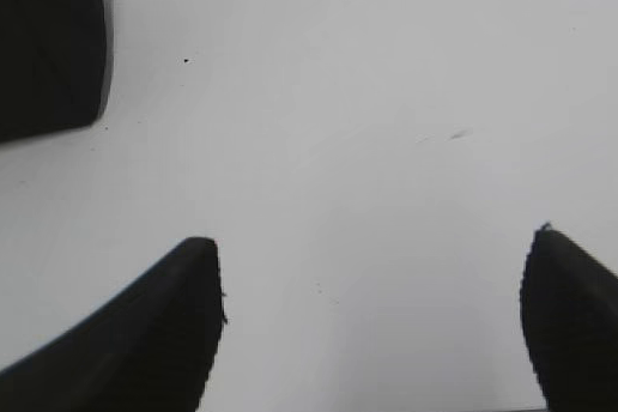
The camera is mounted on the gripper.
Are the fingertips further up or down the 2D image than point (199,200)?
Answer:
down
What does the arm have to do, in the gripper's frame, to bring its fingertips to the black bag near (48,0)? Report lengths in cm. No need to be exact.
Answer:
left: 19 centimetres, then up: 1 centimetre, then forward: 27 centimetres
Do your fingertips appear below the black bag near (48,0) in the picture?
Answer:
yes
